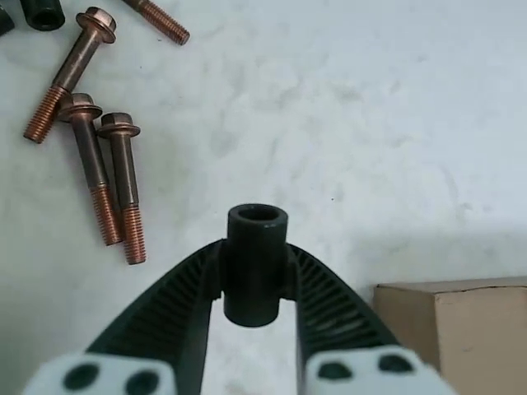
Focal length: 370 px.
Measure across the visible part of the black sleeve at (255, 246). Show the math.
Real size ~ 4.3 cm
Endpoints: (255, 203), (255, 327)
Size in pixels = 327 - 203 = 124 px
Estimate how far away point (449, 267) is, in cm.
23.2
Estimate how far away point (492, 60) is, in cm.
26.7
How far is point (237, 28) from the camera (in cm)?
22.3
